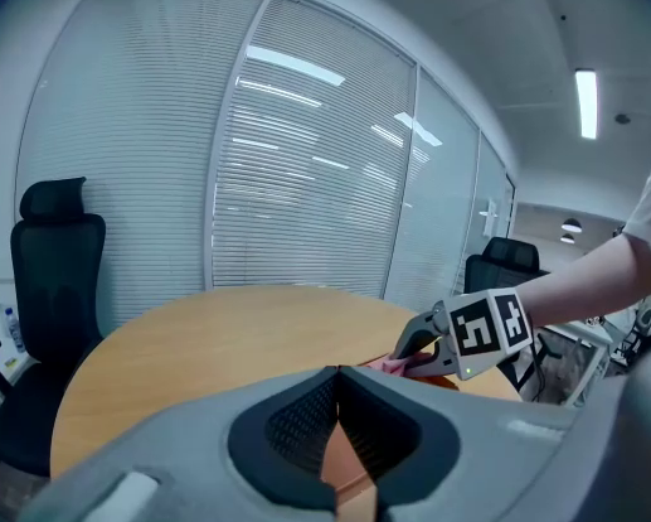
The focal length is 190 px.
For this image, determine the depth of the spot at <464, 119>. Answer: I'd say 1415 mm.
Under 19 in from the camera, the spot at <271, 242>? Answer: no
